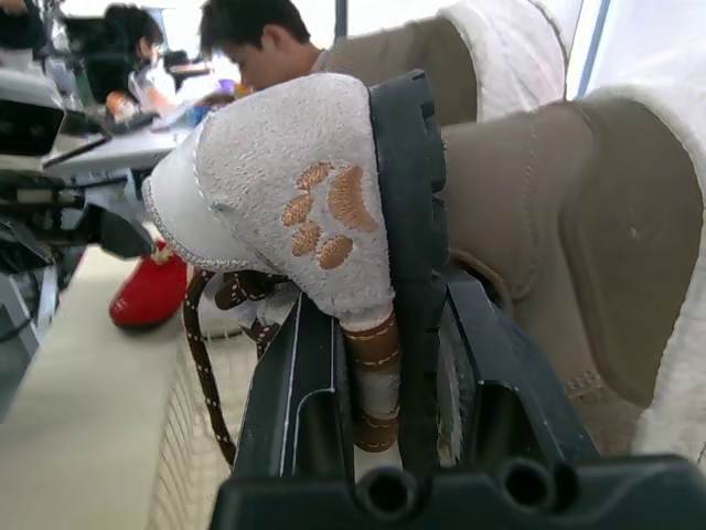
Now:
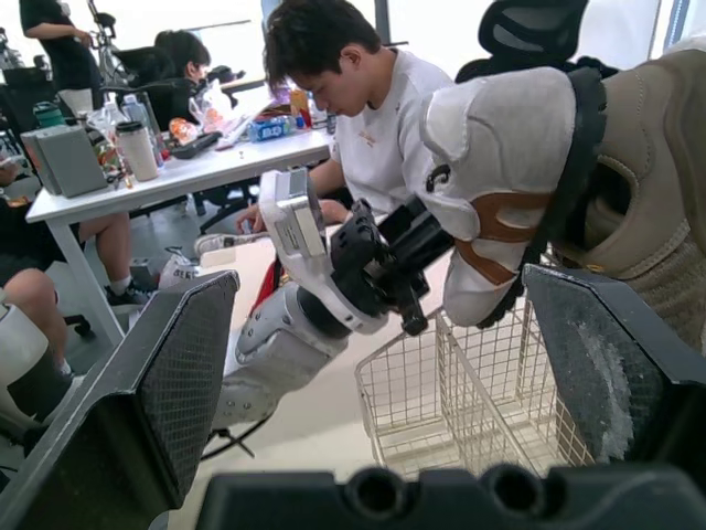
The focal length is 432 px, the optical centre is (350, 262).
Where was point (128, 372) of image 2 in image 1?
on the gripper
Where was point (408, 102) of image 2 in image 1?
hidden
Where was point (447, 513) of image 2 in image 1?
on the gripper
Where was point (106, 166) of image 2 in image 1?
hidden
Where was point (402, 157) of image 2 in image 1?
hidden
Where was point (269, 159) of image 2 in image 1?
hidden
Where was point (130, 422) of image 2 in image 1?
on the gripper
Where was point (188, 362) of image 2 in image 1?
on the gripper
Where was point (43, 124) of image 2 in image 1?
out of view
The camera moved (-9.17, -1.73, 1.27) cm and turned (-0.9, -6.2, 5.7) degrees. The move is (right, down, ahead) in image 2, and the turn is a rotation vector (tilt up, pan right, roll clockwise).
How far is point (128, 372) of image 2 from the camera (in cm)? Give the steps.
Match in image 1: it moves with the camera, so can't triangulate
Depth ≈ 6.1 cm
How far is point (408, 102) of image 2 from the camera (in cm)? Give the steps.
Match in image 1: hidden, so can't triangulate
Depth ≈ 93.1 cm
